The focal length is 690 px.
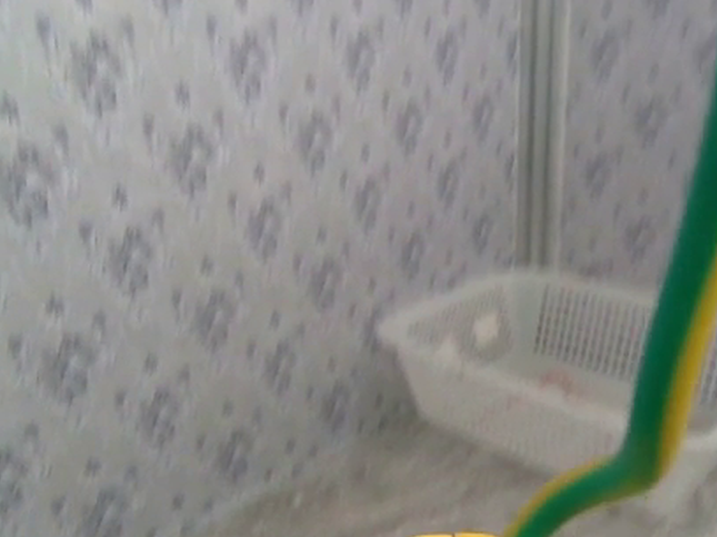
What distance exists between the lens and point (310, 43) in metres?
0.593

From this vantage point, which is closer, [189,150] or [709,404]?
[189,150]

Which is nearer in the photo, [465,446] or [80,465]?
[80,465]

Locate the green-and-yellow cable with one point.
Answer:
(712, 226)

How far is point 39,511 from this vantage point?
51.4 cm

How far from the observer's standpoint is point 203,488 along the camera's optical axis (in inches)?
23.79

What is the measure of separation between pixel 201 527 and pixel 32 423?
16.4cm

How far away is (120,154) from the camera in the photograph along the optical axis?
50.7 cm

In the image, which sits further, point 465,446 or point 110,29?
point 465,446

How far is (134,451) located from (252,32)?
0.338 m

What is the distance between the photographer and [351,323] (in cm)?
68.5

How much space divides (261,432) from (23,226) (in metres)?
0.270

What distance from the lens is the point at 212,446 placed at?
1.974 ft

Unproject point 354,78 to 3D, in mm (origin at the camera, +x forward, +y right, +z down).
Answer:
(629, -1, -168)

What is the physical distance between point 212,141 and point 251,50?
0.078m

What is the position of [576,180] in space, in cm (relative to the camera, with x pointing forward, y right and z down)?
(79.8, 25.7, -10.4)

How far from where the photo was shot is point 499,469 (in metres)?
0.622

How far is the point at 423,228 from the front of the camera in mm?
728
